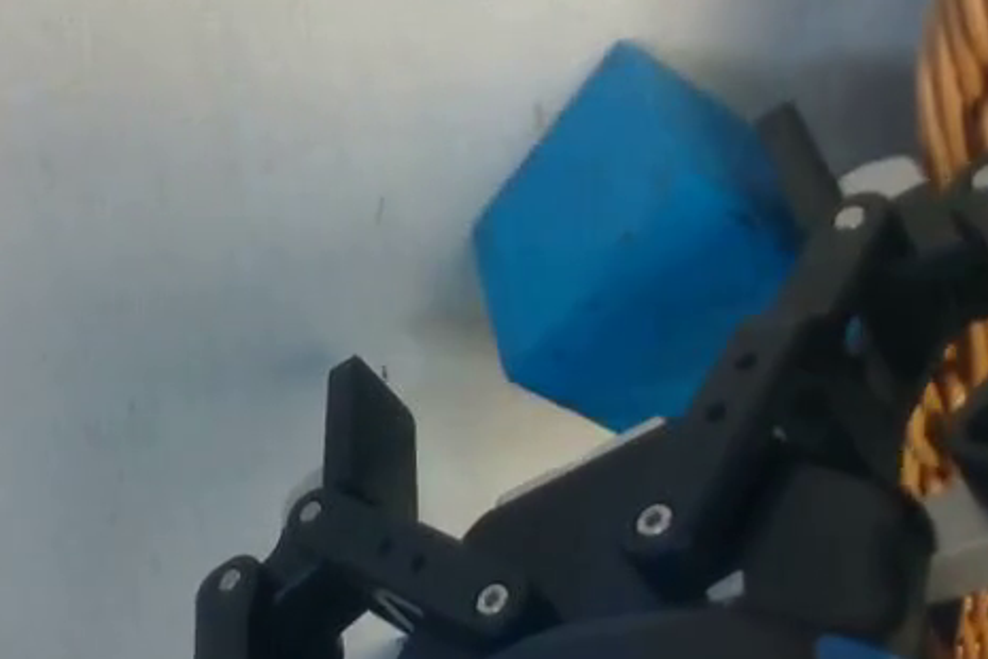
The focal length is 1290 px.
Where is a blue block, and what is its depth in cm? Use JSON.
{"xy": [634, 258], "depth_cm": 21.4}
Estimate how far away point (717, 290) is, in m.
0.22
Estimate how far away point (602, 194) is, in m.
0.23
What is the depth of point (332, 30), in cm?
24.1
